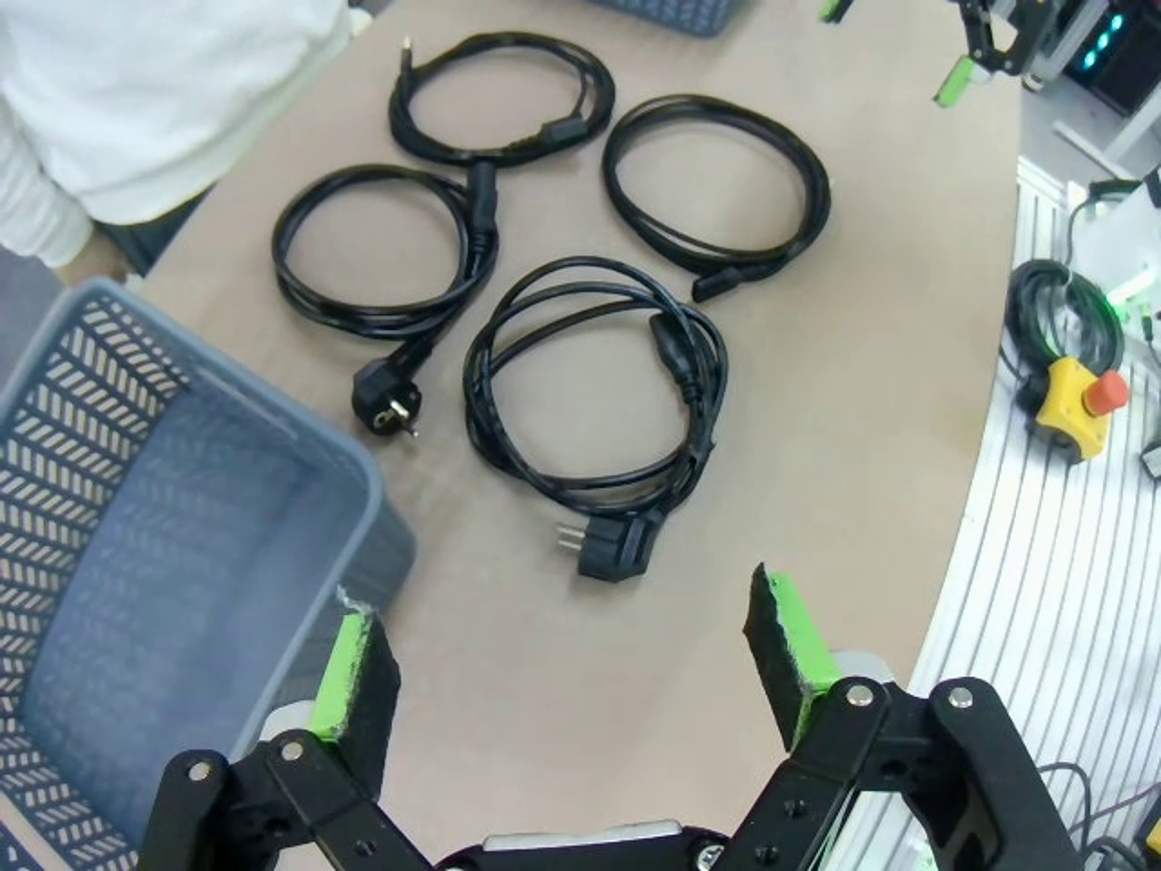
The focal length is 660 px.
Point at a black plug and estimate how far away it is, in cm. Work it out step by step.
Position in the image: (614, 545)
Edge pixels: (611, 518), (617, 581)
Span in pixels = sqrt((617 - 611)^2 + (581 - 518)^2) = 63 px
Actual span ≈ 3.4 cm
Distance = focal length * actual span / span in pixels = 660 * 3.4 / 63 = 35.6 cm
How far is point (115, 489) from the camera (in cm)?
35.6
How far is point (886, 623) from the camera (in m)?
0.36
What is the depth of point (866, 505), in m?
0.39
